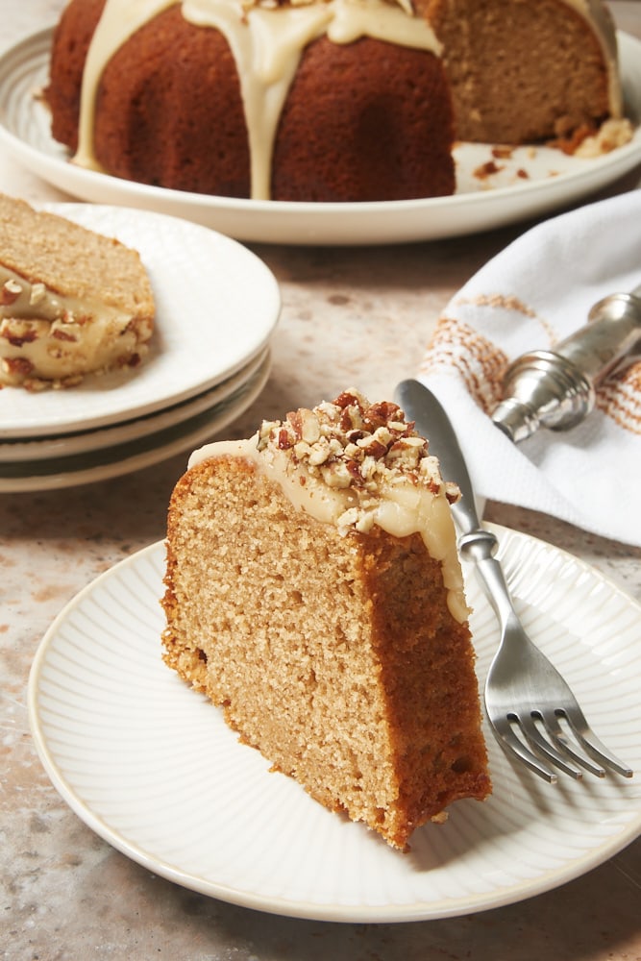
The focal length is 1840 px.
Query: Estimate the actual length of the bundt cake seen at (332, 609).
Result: 13.4 cm.
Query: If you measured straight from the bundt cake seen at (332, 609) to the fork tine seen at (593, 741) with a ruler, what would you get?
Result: 9.4 cm.
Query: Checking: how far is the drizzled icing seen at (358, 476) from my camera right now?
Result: 53.2 cm.
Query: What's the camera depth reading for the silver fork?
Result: 59.8 cm.
